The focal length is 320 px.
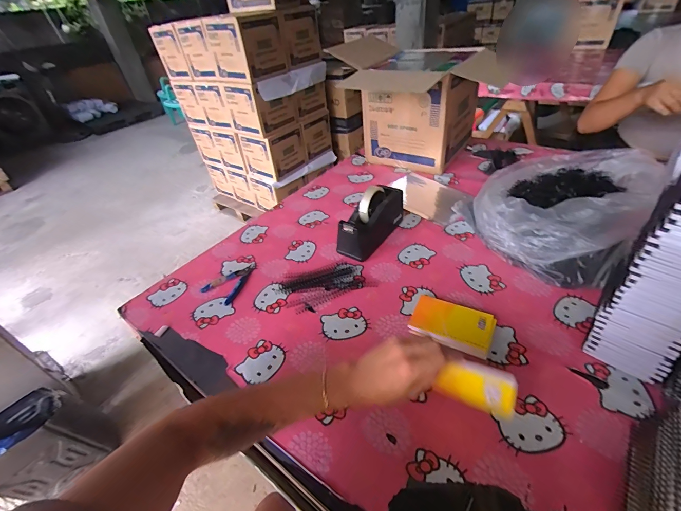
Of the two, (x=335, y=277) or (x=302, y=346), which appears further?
(x=335, y=277)

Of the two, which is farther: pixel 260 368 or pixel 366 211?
pixel 366 211

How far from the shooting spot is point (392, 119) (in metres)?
1.028

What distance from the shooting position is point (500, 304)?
0.615 meters

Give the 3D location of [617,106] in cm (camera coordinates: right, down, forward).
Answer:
(76.4, -41.2, 88.5)

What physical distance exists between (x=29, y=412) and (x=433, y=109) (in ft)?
5.938

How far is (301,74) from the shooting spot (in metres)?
2.160

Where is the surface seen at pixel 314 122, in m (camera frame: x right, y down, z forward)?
(-0.195, -0.997, 2.407)

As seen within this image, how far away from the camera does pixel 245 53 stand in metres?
1.804

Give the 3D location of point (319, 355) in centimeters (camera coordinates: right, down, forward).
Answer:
(-3.8, 17.7, 56.7)

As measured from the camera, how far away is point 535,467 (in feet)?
1.339

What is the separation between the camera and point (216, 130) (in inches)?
95.73

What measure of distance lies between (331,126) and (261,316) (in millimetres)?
2254

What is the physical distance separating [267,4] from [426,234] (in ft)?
6.560

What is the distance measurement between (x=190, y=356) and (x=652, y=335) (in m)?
0.714

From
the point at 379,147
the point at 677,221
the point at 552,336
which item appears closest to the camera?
the point at 677,221

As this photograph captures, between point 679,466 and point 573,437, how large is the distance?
0.463 feet

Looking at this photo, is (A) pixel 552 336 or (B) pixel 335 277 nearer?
(A) pixel 552 336

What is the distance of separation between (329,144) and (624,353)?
7.990ft

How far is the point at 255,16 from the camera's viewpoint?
1.804m

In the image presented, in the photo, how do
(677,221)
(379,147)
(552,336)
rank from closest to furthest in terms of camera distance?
(677,221) < (552,336) < (379,147)

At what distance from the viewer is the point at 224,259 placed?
0.800 m

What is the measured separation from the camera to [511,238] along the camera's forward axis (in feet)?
2.200
